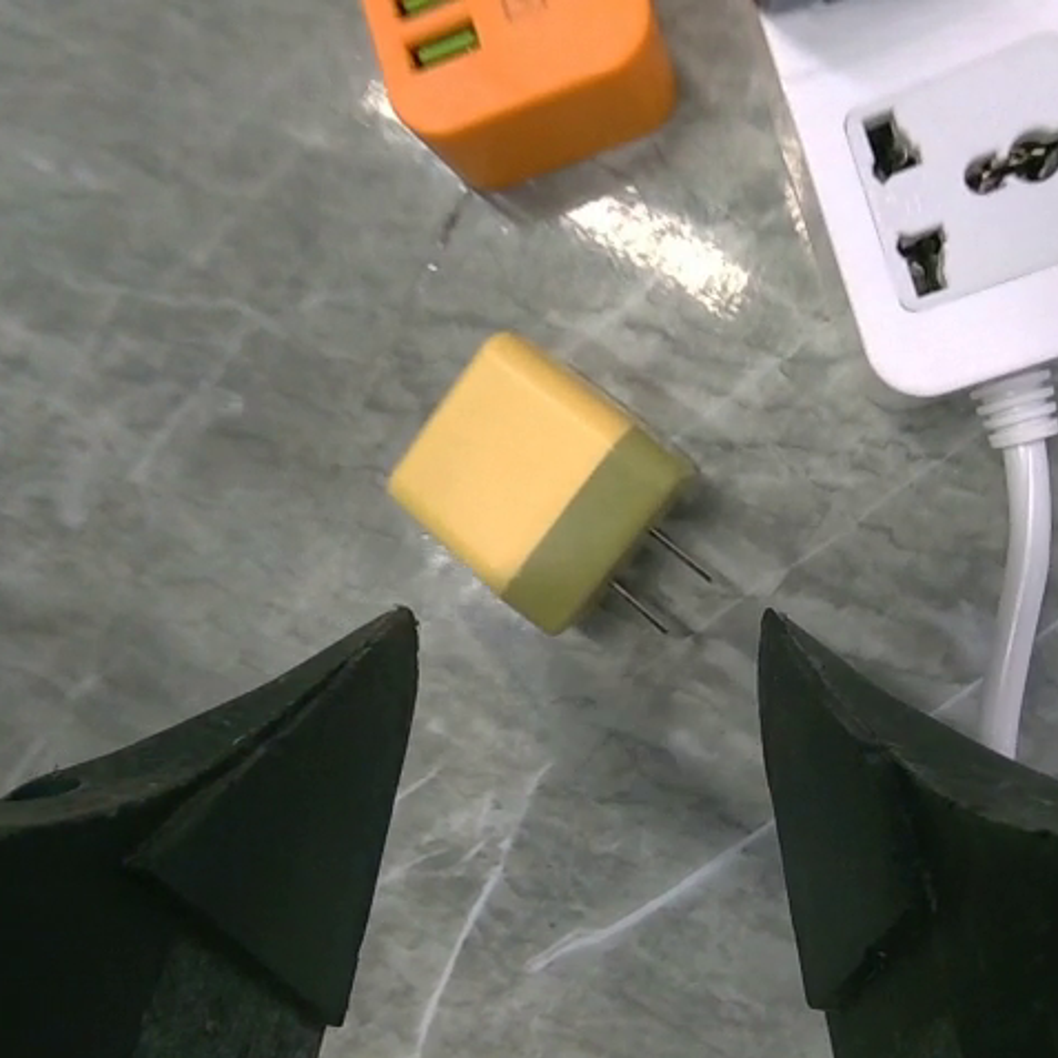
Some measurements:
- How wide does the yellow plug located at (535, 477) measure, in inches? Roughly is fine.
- 2 inches
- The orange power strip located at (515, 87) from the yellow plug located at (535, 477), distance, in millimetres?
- 67 millimetres
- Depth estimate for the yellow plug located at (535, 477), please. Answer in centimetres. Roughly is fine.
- 16 centimetres
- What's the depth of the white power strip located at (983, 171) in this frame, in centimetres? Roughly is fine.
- 14 centimetres
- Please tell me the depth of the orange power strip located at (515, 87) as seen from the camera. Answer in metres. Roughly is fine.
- 0.15 metres
